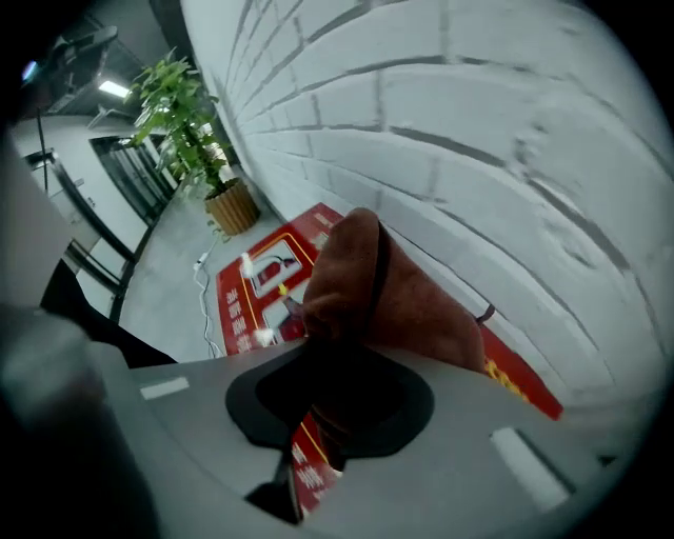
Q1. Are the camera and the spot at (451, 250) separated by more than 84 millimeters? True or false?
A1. True

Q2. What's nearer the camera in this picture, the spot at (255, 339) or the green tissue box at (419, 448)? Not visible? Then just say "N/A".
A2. N/A

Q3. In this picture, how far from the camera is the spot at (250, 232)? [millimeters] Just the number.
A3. 1221

